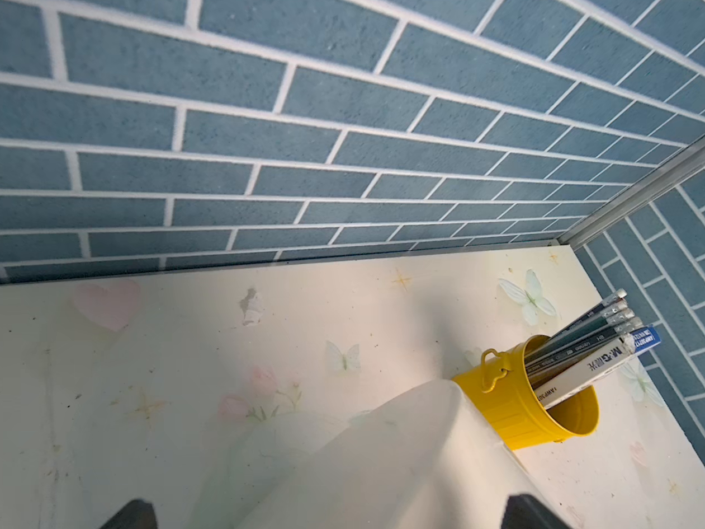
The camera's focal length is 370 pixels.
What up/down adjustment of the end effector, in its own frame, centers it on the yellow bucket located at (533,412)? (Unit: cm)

Down by 16.3 cm.

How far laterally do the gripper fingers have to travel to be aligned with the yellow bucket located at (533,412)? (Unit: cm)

Right by 18.7 cm.

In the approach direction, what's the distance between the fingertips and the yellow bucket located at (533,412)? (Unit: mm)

198 mm.

